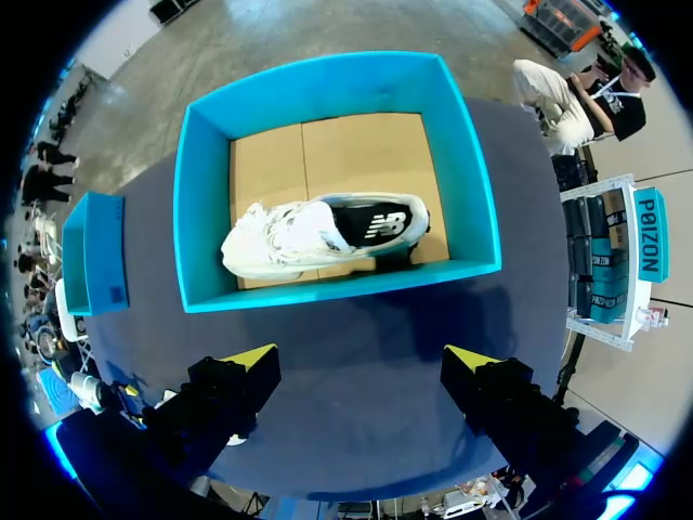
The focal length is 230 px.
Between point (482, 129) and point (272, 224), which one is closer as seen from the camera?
point (272, 224)

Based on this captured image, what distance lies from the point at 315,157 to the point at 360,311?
261 millimetres

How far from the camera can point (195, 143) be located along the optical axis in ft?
0.755

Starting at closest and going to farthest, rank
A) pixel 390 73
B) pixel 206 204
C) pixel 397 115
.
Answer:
pixel 390 73
pixel 206 204
pixel 397 115

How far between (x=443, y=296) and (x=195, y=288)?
36.7cm

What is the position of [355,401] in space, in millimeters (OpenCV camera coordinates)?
(-11, 245, 363)

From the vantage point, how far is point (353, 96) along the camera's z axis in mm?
286

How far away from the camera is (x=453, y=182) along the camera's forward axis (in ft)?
0.941

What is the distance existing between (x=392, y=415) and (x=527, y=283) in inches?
14.30

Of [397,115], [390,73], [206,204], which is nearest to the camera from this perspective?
[390,73]

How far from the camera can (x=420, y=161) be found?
340mm

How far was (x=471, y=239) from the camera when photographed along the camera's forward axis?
0.265m

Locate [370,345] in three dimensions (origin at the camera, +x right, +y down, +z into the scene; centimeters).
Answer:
(1.5, 12.8, 35.8)

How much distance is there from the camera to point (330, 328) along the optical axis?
1.167ft

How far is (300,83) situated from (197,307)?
0.325m

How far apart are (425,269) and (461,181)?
0.125 metres

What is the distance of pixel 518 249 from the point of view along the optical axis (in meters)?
0.352

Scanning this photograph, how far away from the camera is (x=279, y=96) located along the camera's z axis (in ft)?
0.837

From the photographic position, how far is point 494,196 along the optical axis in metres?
0.347

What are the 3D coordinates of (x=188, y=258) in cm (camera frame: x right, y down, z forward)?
(-21.8, -1.0, 22.7)

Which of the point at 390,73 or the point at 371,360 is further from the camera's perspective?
the point at 371,360

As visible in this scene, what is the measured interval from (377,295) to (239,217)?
26.5 centimetres

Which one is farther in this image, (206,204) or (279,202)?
(279,202)
